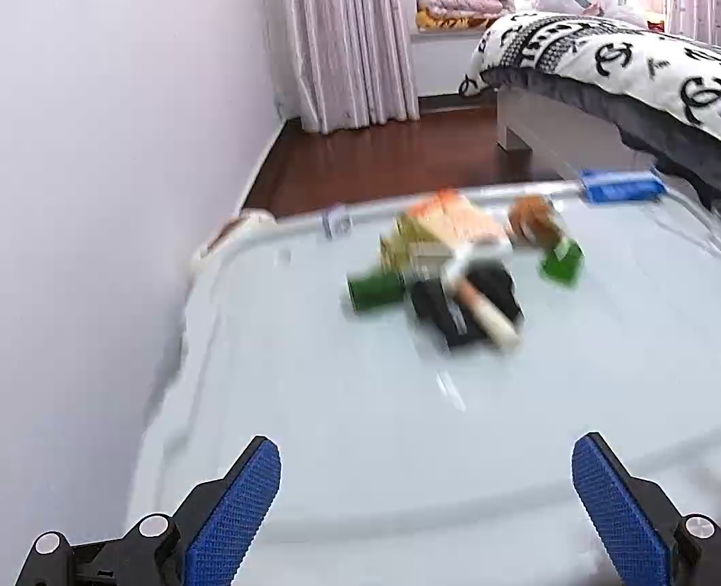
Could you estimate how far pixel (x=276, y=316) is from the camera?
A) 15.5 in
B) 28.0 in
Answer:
A
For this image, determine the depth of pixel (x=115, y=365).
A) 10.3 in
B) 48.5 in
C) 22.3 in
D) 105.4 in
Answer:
C
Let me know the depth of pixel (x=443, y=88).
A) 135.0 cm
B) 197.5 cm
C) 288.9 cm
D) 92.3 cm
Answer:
B
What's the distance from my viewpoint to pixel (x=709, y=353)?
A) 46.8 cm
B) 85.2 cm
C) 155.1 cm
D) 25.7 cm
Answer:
D
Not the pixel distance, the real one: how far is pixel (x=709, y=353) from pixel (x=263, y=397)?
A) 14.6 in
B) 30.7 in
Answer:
A
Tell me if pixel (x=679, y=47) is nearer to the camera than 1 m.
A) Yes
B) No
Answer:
A
